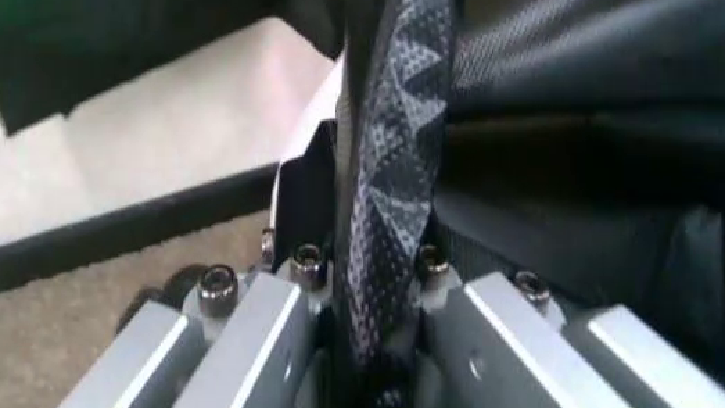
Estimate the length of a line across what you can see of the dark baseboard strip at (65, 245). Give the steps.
Real size ≈ 4.2 cm
Opposite edges: (60, 228), (73, 268)
Apparent size = √((73 - 60)² + (268 - 228)²) = 42 px
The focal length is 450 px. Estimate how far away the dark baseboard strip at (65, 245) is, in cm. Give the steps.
Distance = focal length × real size / apparent size = 450 × 4.2 / 42 = 45.0 cm
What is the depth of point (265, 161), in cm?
52.5
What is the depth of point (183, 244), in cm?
52.4
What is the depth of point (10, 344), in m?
0.448
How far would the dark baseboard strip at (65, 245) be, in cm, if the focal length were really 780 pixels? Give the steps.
Distance = focal length × real size / apparent size = 780 × 4.2 / 42 = 78.0 cm
